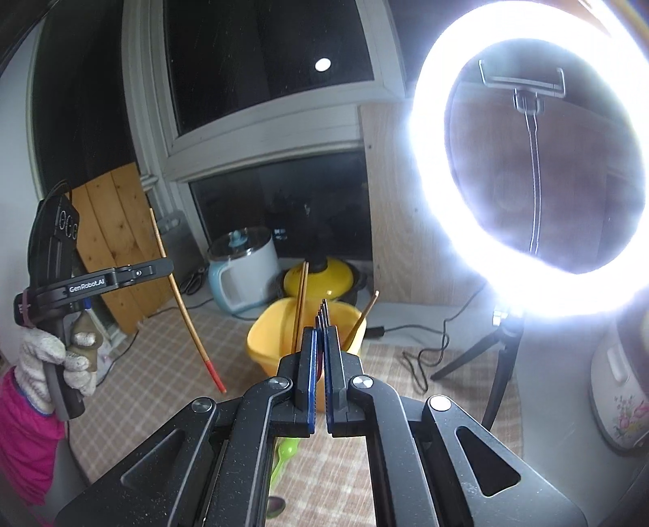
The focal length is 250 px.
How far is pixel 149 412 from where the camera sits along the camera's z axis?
1.123ft

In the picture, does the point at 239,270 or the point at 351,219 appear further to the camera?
the point at 351,219

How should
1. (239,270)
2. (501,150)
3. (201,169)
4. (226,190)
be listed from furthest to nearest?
1. (226,190)
2. (201,169)
3. (239,270)
4. (501,150)

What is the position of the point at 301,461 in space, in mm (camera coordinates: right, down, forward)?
(-26, 265, 268)

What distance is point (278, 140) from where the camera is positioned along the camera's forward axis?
0.486 metres

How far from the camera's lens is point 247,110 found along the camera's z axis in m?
0.470

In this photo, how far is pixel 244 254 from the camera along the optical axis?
52.4 cm

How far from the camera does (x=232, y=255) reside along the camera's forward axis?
522 millimetres

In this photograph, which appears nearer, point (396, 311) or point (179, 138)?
point (396, 311)

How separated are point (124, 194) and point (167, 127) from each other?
236mm

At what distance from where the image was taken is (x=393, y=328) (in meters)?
0.459

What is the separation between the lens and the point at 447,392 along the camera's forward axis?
12.49 inches

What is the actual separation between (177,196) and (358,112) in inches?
24.17

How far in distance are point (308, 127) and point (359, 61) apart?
180 millimetres

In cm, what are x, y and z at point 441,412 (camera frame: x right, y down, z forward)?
(3.7, 4.4, 6.1)

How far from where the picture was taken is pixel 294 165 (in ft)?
1.878

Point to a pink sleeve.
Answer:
(24, 438)

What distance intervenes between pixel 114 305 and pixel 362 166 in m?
0.737
